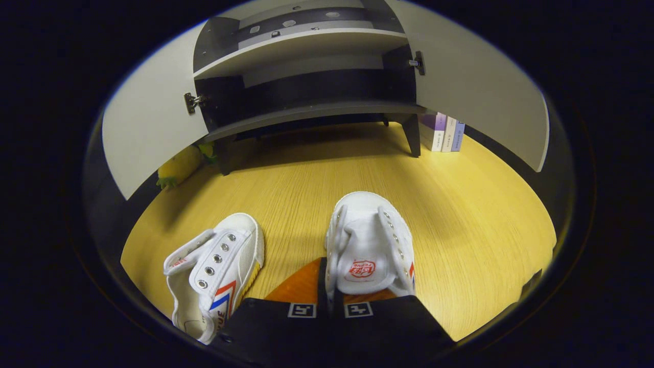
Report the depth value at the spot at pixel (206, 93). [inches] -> ~9.9 inches
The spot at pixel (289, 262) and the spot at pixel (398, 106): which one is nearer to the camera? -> the spot at pixel (289, 262)
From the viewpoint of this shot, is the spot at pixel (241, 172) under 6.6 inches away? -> no
